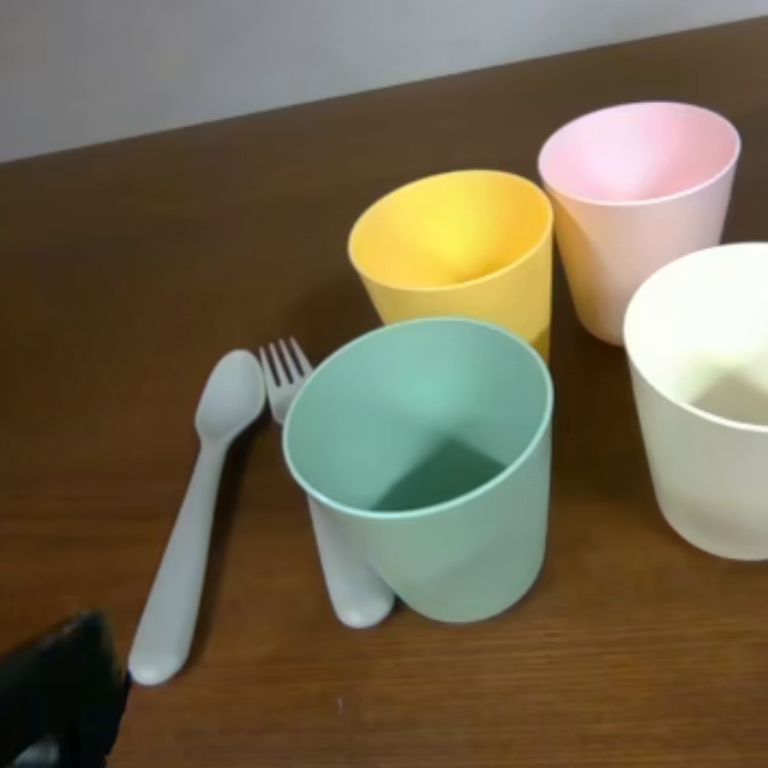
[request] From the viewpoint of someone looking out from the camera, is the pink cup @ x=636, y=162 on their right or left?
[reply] right
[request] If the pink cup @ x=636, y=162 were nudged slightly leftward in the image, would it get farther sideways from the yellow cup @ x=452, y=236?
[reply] no
